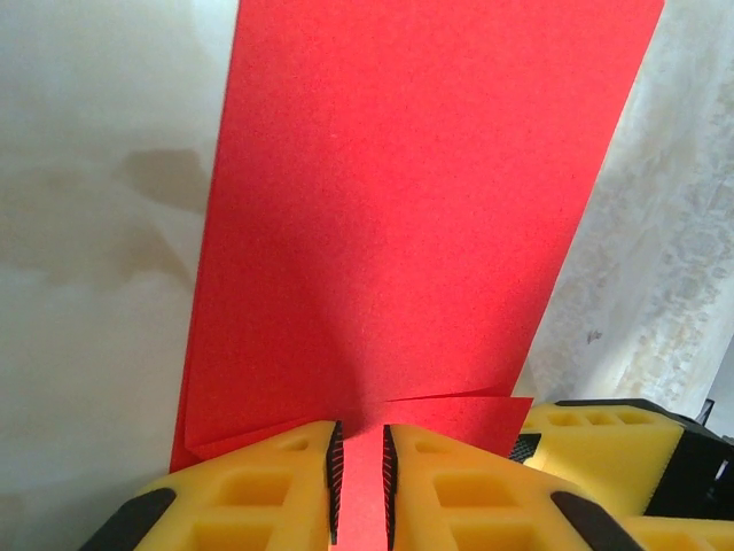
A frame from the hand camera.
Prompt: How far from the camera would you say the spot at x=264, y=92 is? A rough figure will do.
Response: I'd estimate 6 cm.

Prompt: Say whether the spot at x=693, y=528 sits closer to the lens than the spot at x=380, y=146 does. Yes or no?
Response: no

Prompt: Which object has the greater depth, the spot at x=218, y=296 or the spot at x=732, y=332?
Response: Farther: the spot at x=732, y=332

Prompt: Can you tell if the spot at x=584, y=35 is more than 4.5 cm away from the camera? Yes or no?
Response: yes

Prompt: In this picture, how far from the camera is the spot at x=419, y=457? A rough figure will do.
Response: Approximately 7 cm.

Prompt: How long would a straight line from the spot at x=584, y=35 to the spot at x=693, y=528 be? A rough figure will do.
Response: roughly 12 cm

